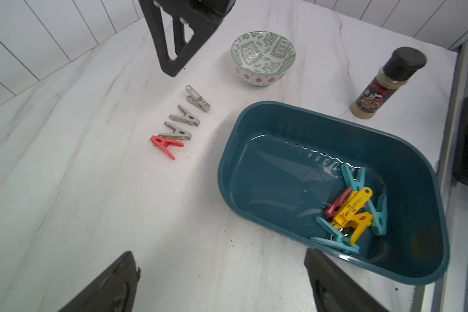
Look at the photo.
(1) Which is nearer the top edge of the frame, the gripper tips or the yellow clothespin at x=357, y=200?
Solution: the yellow clothespin at x=357, y=200
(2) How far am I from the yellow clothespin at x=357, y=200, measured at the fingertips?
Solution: roughly 228 mm
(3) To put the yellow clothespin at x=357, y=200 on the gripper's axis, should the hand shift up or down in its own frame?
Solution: down
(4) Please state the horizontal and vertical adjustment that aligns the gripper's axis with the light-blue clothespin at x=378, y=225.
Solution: right by 209 mm, then down by 95 mm
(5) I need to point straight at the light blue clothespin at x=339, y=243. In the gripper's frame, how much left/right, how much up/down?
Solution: right by 152 mm, then down by 107 mm
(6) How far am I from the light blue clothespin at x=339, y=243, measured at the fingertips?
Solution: roughly 208 mm
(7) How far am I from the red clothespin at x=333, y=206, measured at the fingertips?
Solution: roughly 221 mm
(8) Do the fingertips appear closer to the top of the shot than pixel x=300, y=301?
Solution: yes
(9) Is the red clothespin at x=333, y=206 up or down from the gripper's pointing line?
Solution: down
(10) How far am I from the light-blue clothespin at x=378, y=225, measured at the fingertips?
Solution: roughly 253 mm
